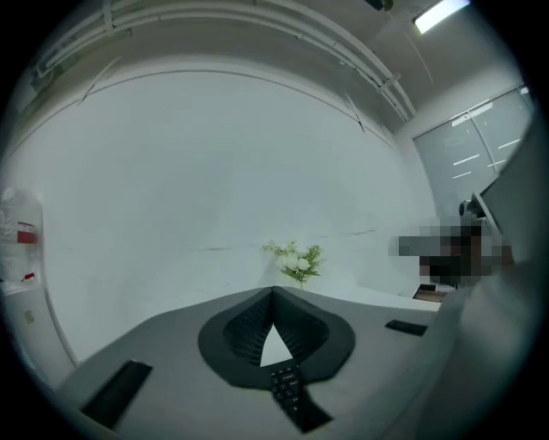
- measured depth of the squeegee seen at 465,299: Squeegee not visible
- flowers in view: Yes
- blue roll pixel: No blue roll in this image
